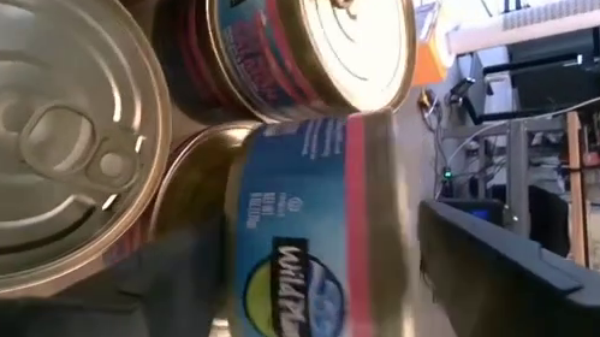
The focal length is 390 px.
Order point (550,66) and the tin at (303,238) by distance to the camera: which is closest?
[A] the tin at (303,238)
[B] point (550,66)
A
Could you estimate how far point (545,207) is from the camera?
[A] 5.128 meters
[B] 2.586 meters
B
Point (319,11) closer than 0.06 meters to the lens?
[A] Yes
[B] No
B
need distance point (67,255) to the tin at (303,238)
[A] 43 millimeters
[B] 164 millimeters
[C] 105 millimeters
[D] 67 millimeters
D
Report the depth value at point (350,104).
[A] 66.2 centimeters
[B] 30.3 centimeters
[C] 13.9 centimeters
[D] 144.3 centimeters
C
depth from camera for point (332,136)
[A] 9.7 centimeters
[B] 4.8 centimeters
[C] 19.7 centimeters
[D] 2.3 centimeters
A
